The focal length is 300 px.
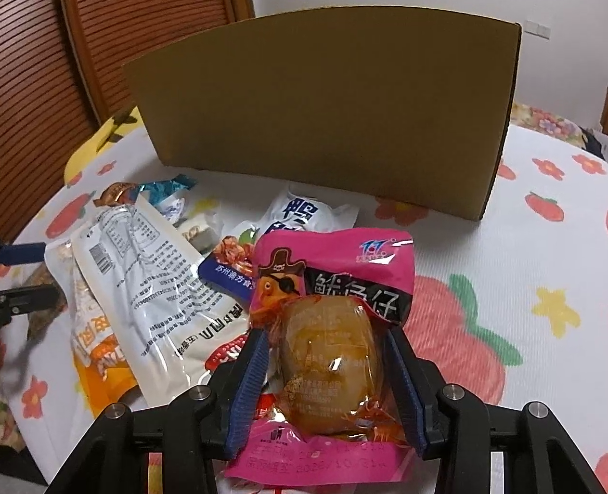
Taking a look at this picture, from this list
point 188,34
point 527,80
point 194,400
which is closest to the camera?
point 194,400

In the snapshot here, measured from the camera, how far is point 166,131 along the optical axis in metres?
0.241

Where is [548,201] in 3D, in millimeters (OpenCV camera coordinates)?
(185, -38, 167)

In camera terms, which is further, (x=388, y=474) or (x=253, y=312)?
(x=253, y=312)

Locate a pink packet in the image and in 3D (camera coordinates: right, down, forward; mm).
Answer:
(333,266), at (12, 8, 120)

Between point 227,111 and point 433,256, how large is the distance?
0.167 meters

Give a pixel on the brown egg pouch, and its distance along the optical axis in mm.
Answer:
(329, 367), 86 mm

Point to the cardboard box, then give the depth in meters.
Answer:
(329, 107), 0.156 meters

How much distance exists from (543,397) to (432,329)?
6.5 centimetres

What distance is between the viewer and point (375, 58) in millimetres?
122

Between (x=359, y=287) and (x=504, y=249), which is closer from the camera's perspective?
(x=359, y=287)

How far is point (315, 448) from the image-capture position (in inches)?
3.04

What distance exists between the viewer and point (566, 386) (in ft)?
0.273

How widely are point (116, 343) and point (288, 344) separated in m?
0.097

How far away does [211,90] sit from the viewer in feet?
0.598

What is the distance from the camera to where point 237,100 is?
0.180 m

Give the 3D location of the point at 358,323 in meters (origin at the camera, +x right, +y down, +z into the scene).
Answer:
(0.019, 0.026, 0.099)

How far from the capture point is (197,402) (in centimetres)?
6.7

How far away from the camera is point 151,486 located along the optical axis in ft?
0.276

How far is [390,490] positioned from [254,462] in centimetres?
5.2
